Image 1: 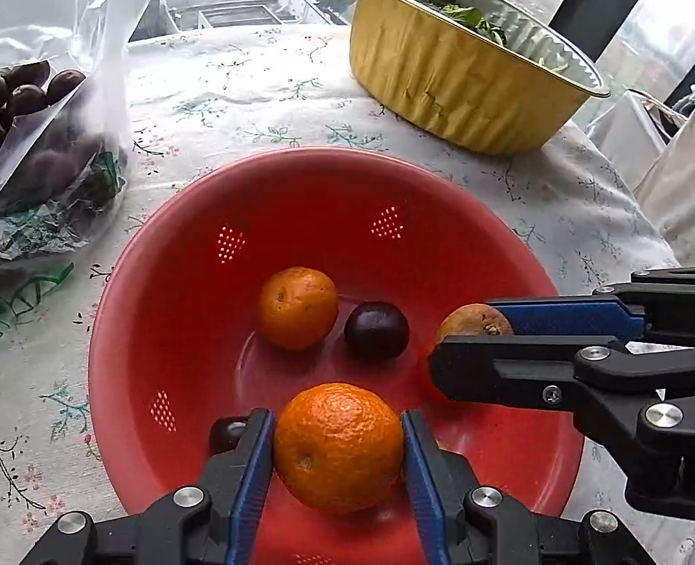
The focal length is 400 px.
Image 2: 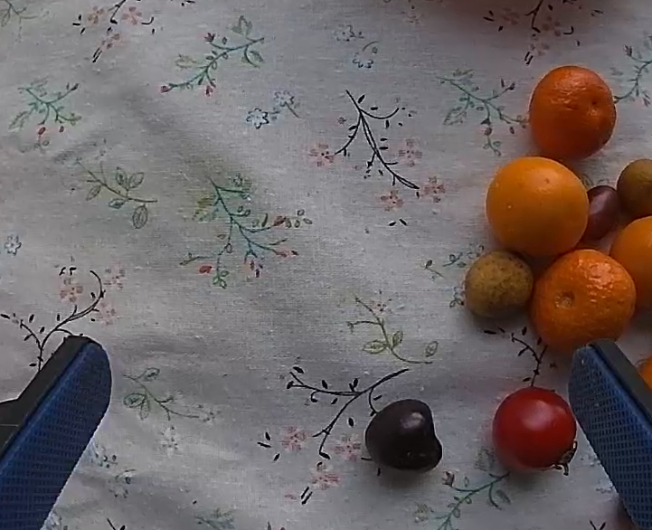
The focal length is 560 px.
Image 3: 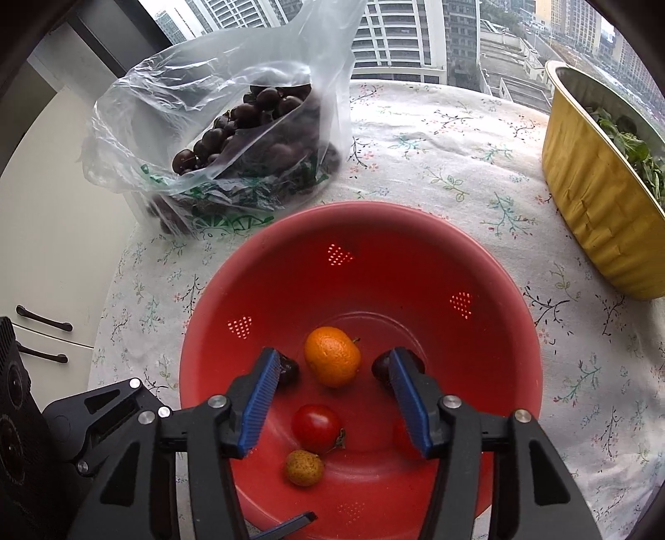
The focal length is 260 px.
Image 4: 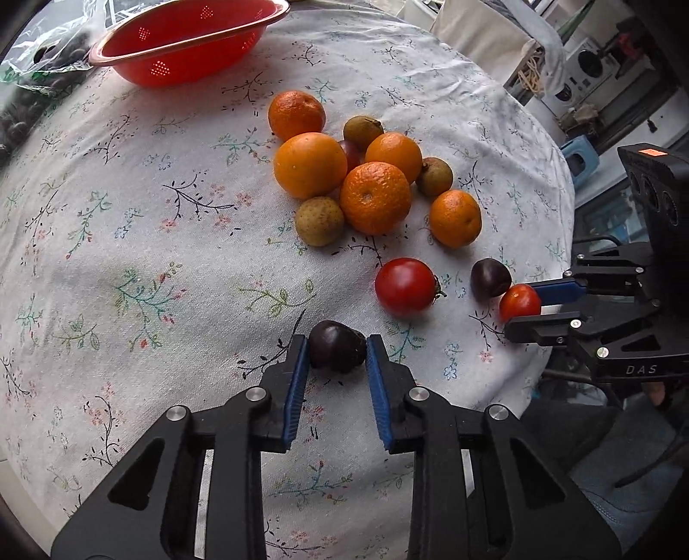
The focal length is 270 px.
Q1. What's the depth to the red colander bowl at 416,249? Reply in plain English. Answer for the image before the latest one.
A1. It's about 13.2 cm away.

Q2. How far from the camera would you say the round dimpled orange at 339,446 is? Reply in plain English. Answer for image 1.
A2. Close to 9.8 cm.

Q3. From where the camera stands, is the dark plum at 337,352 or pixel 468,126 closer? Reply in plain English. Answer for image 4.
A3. Going with the dark plum at 337,352.

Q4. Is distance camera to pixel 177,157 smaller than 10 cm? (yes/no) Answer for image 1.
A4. No.

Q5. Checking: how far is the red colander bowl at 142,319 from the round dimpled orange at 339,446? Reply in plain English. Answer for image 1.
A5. Best guess: 8.1 cm.

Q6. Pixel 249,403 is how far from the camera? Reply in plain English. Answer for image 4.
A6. Roughly 7.4 cm from the viewpoint.

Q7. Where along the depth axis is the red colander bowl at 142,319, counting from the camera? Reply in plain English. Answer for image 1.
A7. I'd say 12.6 cm.

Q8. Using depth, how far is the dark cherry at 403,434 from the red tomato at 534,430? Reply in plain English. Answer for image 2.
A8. Just about 4.7 cm.

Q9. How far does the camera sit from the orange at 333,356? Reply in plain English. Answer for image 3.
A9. 14.1 cm or so.

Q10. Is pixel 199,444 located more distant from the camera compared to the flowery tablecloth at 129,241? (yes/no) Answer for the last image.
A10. No.

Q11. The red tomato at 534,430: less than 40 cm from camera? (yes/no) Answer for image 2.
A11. Yes.

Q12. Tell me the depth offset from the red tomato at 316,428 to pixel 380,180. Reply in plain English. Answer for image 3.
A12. About 7.0 cm further away.

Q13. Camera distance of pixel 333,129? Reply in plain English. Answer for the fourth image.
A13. The depth is 17.4 cm.

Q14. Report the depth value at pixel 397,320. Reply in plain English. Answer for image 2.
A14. Approximately 21.2 cm.

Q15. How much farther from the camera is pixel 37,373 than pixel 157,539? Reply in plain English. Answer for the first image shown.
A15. About 8.7 cm.

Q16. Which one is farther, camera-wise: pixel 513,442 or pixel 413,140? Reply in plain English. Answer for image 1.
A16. The farther one is pixel 413,140.

